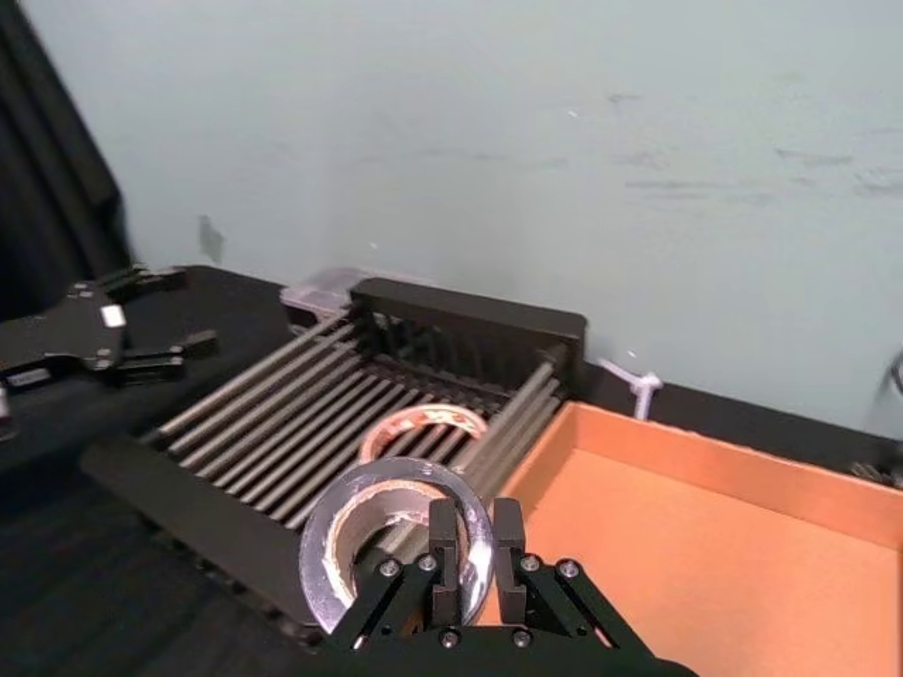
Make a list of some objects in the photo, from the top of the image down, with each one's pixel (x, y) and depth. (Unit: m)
1. clear plastic container: [323, 294], 0.581 m
2. white plastic part: [642, 387], 0.422 m
3. copper tape roll: [376, 442], 0.402 m
4. orange cardboard box: [730, 560], 0.306 m

